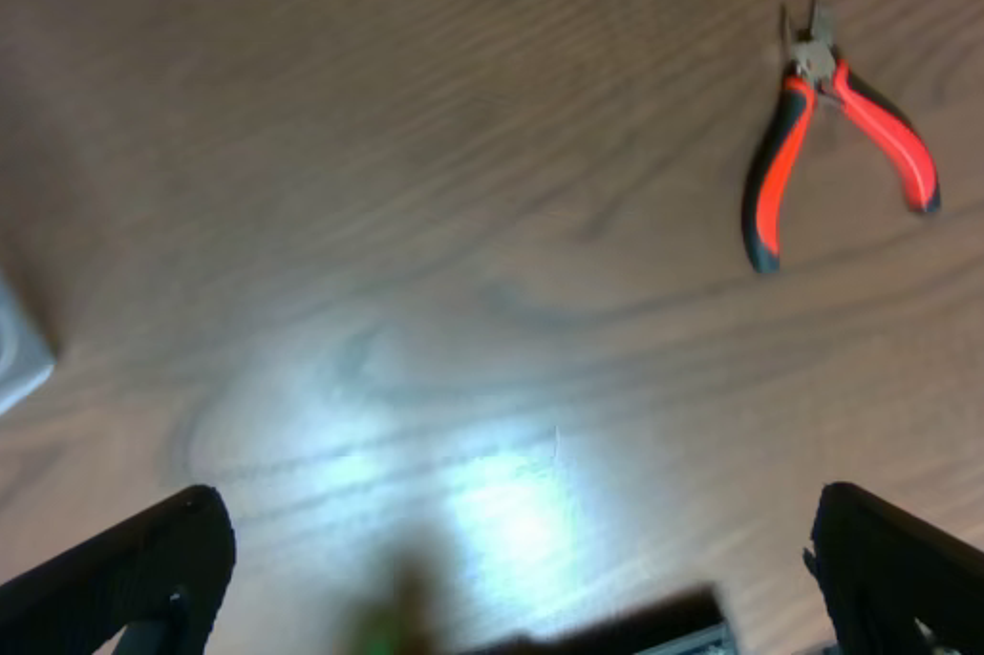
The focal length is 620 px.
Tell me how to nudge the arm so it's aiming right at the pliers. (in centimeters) 12.6 cm to the right; 5.3 cm up
